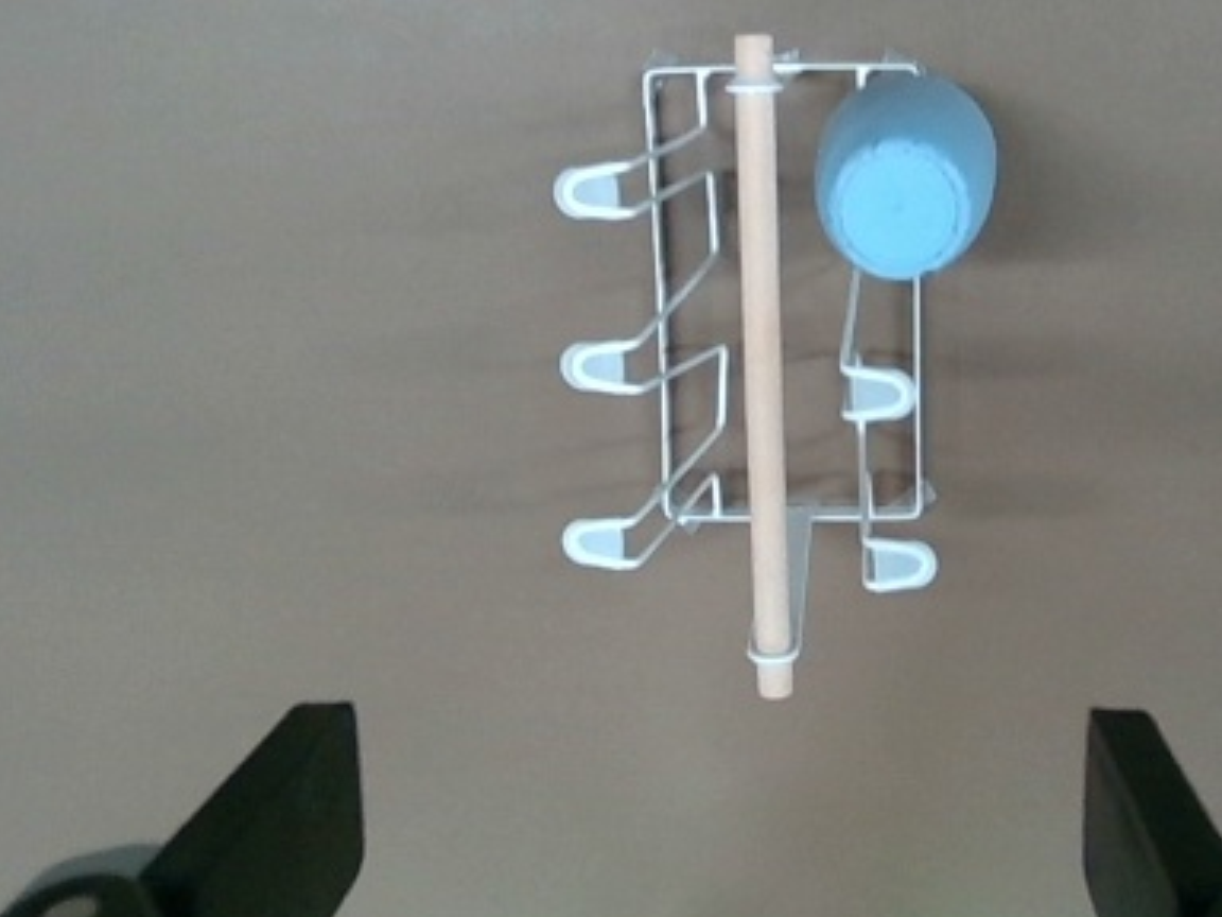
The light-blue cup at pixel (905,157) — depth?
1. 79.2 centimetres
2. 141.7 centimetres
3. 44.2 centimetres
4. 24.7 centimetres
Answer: 3
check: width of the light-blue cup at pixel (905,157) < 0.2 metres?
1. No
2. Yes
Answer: 2
